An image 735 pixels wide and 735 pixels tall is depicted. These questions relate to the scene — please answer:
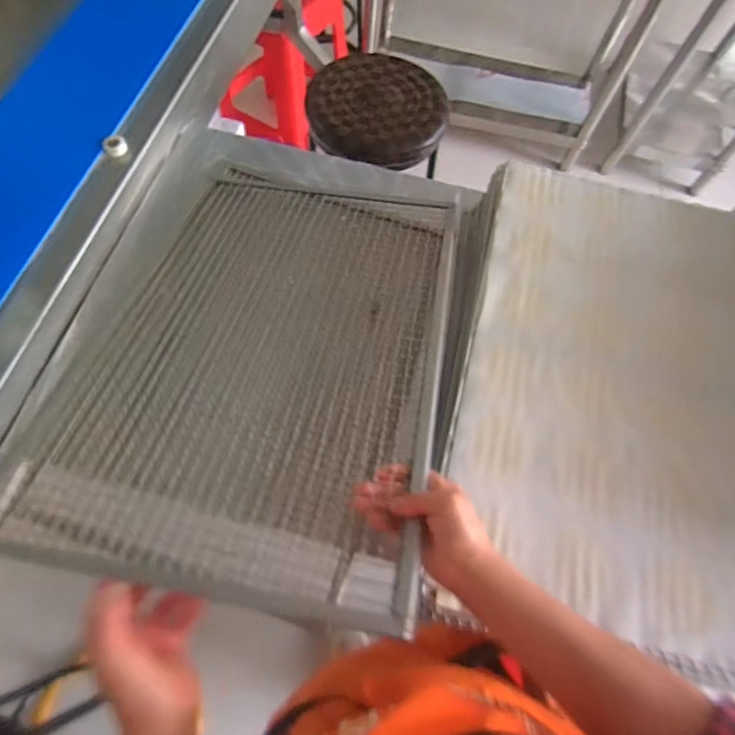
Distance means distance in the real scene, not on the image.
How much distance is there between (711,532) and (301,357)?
0.50m

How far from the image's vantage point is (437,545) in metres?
0.36

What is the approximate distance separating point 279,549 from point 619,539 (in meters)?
0.33

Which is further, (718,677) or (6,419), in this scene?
(6,419)

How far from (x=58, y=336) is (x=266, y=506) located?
0.37 meters

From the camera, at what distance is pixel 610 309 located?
56.6 centimetres

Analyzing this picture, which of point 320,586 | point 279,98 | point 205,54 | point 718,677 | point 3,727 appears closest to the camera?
point 320,586

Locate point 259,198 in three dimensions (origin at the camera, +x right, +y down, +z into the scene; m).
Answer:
(-0.163, -0.251, 0.699)

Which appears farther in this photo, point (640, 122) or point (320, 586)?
point (640, 122)

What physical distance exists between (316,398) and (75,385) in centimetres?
32.2

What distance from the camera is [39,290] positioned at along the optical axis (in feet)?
1.95

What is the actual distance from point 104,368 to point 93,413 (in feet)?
0.24

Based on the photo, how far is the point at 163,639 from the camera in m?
0.35

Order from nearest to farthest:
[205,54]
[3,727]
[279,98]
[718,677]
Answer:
[718,677] → [3,727] → [205,54] → [279,98]

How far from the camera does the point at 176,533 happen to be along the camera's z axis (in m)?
0.49

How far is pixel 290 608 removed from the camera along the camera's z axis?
336 mm

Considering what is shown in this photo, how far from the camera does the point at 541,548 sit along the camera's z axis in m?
0.45

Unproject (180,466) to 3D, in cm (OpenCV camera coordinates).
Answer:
(-22.4, 11.9, 54.1)

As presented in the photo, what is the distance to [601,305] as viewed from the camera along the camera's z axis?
567mm

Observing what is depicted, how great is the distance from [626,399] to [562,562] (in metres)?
0.20

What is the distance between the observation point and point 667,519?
46.5 cm

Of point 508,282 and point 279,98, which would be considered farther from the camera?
point 279,98

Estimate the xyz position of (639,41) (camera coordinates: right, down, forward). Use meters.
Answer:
(0.718, -0.862, 1.291)
